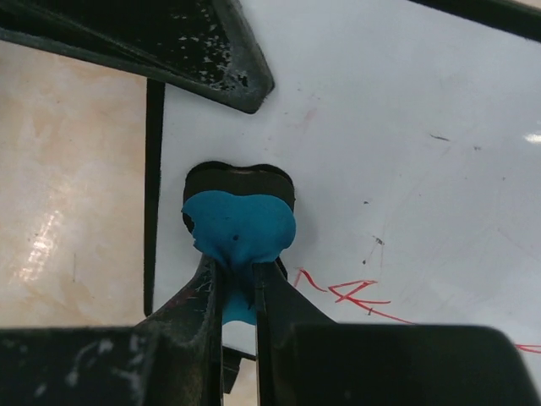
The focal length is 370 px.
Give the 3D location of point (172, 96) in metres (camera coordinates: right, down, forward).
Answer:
(-0.028, -0.031, 0.105)

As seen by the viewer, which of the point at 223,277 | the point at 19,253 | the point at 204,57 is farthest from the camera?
the point at 19,253

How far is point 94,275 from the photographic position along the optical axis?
0.239 metres

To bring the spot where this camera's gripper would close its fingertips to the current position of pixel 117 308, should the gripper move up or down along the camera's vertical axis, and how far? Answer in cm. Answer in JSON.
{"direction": "down", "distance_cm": 4.9}

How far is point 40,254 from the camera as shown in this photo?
235 mm

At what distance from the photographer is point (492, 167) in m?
0.112

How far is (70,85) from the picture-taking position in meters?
0.250

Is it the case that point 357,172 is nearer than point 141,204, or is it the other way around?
point 357,172

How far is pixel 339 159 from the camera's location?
0.382ft

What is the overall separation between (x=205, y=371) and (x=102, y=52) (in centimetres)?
8.1

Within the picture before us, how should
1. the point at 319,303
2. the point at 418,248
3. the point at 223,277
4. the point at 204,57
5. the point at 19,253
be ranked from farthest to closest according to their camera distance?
the point at 19,253 > the point at 319,303 > the point at 418,248 > the point at 223,277 > the point at 204,57

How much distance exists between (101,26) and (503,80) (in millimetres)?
102

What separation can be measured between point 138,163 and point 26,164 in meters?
0.074

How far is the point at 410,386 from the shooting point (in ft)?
0.103

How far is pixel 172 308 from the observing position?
8.6 centimetres

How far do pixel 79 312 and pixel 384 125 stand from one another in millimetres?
225

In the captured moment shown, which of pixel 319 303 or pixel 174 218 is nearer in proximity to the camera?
pixel 174 218

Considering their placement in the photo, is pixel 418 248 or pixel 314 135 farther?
pixel 418 248

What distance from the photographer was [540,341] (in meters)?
0.159

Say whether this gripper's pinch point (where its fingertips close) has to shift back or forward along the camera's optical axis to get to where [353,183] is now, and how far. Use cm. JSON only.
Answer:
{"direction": "back", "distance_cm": 2.7}

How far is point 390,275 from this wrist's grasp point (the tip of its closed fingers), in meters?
0.059

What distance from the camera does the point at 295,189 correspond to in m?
0.125

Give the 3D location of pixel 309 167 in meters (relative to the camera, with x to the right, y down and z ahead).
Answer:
(0.013, -0.011, 0.119)

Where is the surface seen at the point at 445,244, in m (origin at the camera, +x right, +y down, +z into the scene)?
(0.063, 0.015, 0.133)

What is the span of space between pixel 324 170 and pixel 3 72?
0.827 ft

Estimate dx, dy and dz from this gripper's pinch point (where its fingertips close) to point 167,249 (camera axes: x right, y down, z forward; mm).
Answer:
(-36, -1, 12)

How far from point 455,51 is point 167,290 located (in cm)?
16.1
